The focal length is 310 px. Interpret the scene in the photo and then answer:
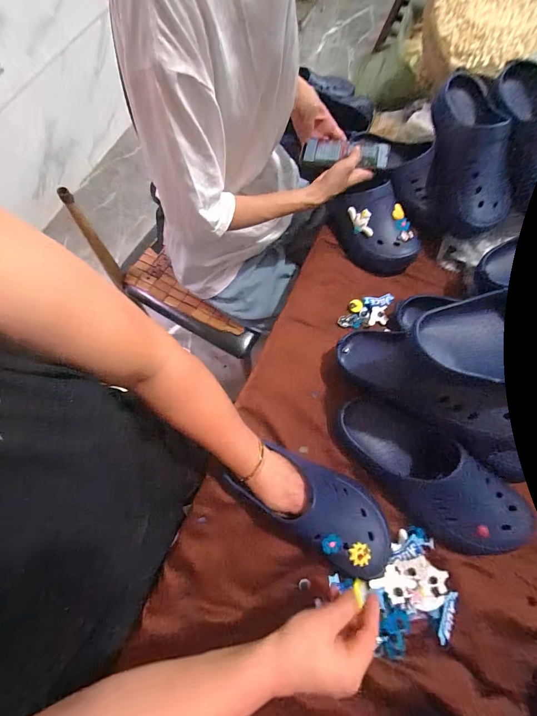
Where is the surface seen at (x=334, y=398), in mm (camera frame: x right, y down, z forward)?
(109, 67, 515)

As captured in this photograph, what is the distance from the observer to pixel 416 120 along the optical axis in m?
0.674

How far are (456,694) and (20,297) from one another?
644 millimetres

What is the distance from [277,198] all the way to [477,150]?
0.341 meters

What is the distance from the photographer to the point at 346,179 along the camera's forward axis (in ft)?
1.785

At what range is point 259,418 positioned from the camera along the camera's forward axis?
20.39 inches

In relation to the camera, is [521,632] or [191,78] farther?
[521,632]

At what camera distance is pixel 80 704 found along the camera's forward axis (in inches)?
10.76

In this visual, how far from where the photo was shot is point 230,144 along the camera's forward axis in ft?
1.722

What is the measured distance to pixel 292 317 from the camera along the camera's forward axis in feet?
1.905

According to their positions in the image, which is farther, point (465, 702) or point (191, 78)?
point (465, 702)

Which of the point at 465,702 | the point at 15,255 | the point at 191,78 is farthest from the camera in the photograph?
the point at 465,702

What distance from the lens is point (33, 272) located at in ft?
0.670

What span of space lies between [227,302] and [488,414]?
21.28 inches

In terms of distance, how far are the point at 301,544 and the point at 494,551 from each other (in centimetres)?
26.0

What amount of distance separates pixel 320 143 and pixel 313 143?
0.62 inches

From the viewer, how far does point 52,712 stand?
0.875ft

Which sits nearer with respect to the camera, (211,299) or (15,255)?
(15,255)

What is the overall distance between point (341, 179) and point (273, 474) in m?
0.503

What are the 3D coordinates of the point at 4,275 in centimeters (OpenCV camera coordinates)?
(-16.5, -5.1, 19.3)

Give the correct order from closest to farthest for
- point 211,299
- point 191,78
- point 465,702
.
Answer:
point 191,78
point 465,702
point 211,299

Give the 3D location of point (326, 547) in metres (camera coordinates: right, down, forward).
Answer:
(0.074, 0.241, 0.395)

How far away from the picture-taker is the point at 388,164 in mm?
600
